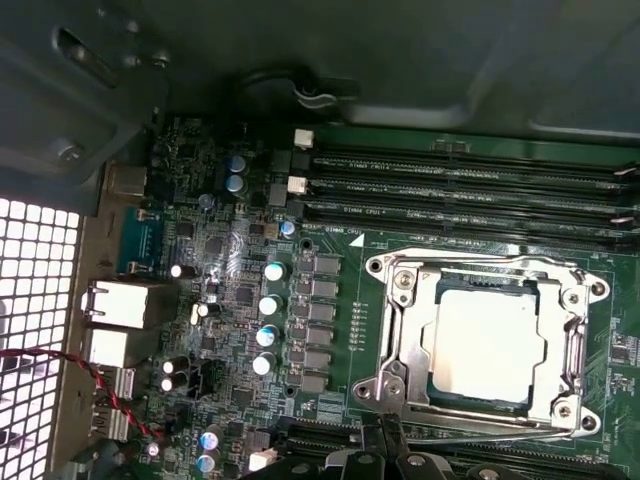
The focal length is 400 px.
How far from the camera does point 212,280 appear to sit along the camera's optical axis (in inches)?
7.30

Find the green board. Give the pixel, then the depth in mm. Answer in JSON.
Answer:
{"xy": [345, 299], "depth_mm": 178}

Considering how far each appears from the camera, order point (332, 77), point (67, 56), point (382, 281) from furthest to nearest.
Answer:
1. point (382, 281)
2. point (332, 77)
3. point (67, 56)

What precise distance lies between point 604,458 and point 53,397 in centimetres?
22.2

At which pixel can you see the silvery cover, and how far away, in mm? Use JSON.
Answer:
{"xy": [404, 330], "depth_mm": 169}

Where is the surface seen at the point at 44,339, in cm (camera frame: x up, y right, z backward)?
(-3.5, -10.1, -14.4)

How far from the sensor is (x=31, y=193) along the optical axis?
0.131 metres

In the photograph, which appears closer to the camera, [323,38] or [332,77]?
[323,38]

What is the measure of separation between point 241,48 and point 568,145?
0.142m

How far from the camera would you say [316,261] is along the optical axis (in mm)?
175

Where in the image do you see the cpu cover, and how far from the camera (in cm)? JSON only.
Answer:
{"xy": [560, 385], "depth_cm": 16.1}

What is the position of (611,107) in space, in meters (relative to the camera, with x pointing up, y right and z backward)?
(0.050, 0.107, -0.144)

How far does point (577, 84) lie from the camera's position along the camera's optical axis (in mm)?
132

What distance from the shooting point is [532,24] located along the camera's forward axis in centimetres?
10.6

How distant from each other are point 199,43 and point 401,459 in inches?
5.62

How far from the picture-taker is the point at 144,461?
183 mm

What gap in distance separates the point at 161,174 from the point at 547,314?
183mm

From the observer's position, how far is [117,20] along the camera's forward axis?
117mm

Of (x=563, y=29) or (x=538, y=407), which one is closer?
(x=563, y=29)

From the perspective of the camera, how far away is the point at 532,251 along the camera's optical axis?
0.170m
